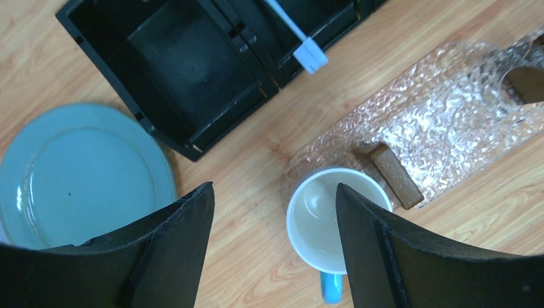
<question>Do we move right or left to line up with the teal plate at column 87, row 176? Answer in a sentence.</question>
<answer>The teal plate lies to the gripper's left.</answer>
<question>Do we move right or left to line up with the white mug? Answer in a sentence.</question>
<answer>The white mug lies to the gripper's right.</answer>
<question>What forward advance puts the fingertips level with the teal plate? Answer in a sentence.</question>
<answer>The along-axis distance from the fingertips to the teal plate works out to 11.0 cm.</answer>
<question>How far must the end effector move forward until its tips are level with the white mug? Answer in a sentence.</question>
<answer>Along where the gripper points, the separation between its tips and the white mug is 3.8 cm.</answer>
